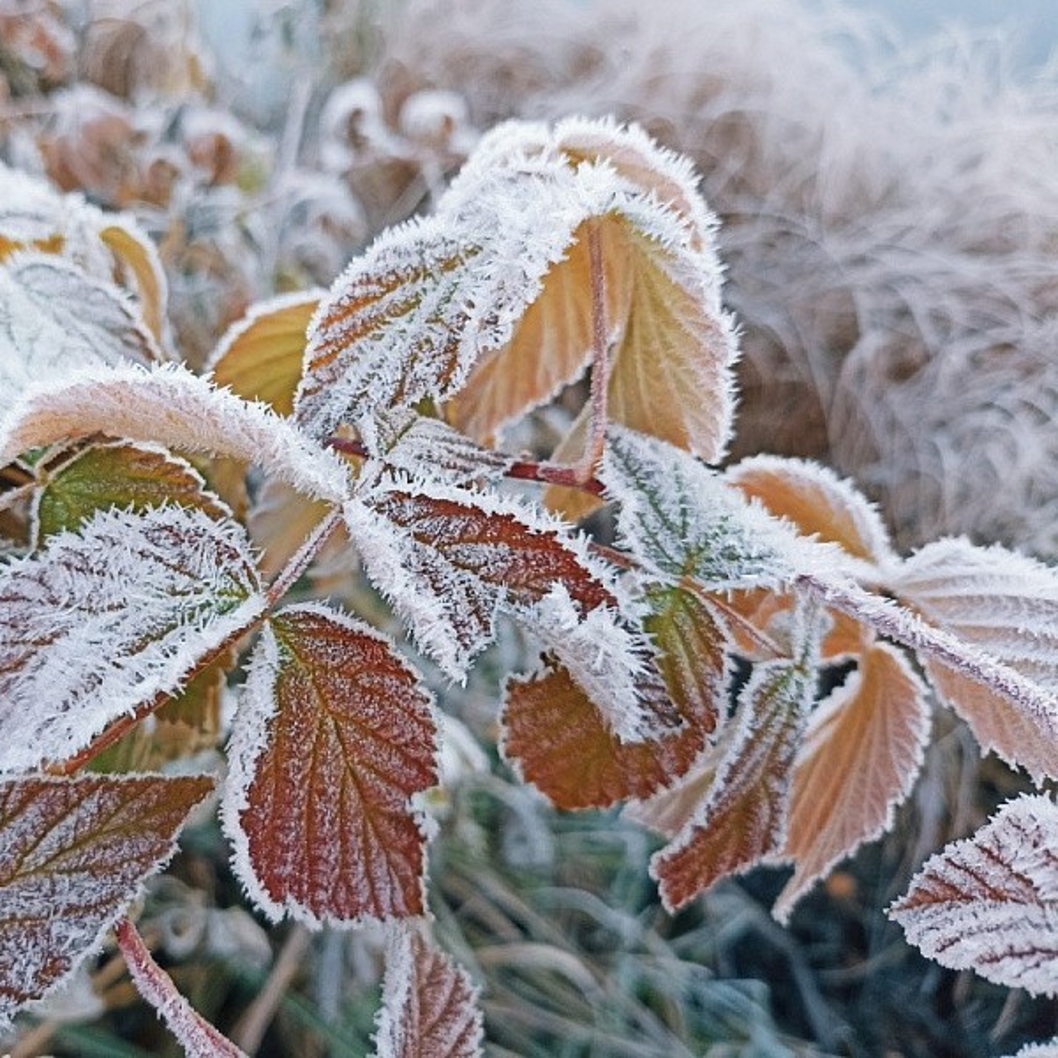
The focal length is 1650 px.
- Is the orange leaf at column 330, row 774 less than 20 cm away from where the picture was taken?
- no
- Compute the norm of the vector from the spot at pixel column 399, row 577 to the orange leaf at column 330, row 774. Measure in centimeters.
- Looks like 4.6 cm.
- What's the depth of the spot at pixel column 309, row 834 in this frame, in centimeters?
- The depth is 31.4 cm.
